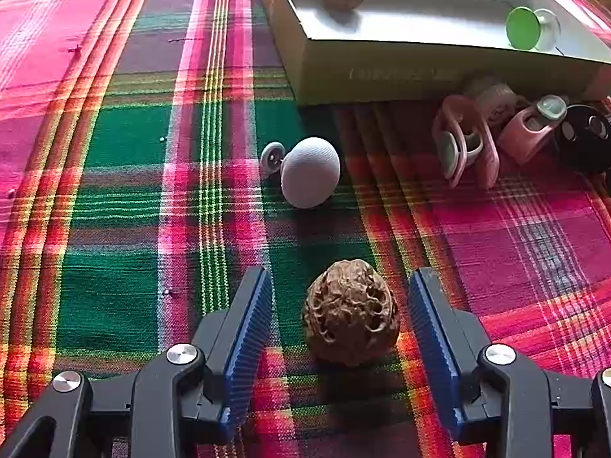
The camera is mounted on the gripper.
[request] Distance, the walnut at (x=350, y=313) to the plaid-covered table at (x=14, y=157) (meters)?
[reply] Approximately 0.159m.
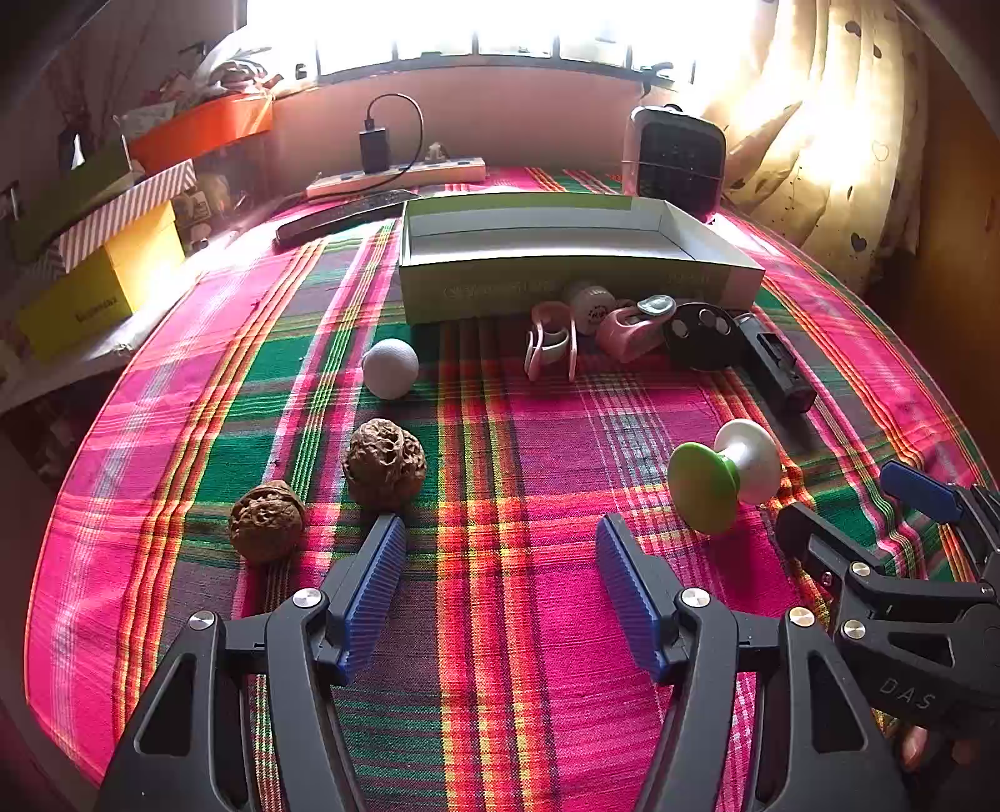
[request] Distance, the plaid cloth at (x=500, y=624) to the smooth white ball at (x=389, y=368) (meters)?
[reply] Approximately 0.107m.
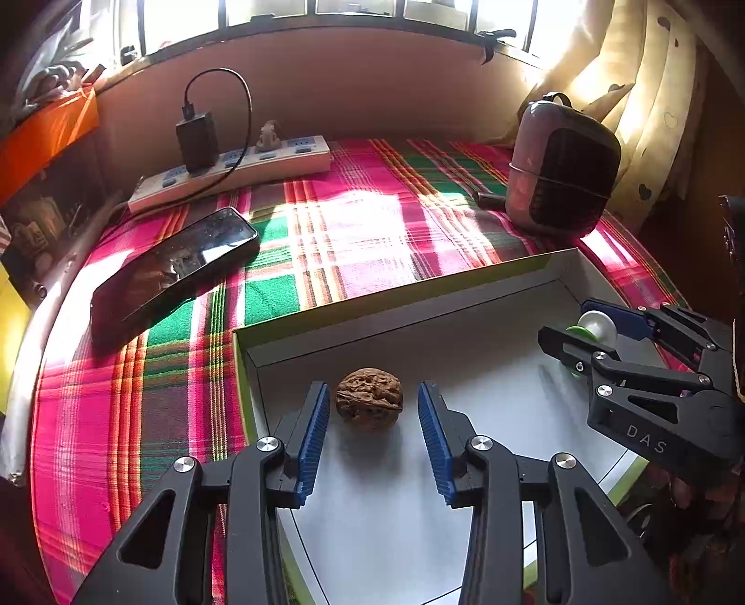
[request] Distance, the power strip at (x=232, y=171) to the black phone at (x=172, y=270) (meters)?
[reply] Approximately 0.147m.
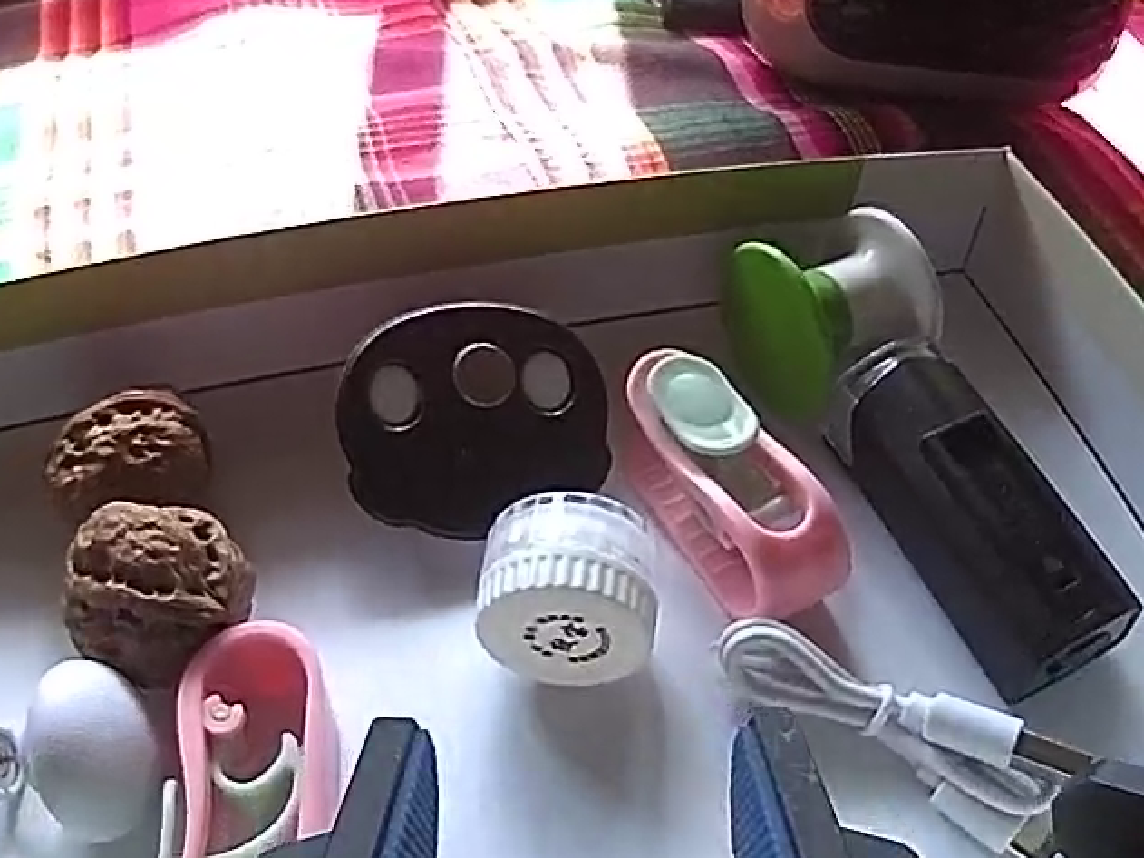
[request] Distance, the white round cap at (x=566, y=585) to the pink clip at (x=731, y=472) (meters)?
[reply] Approximately 0.042m.
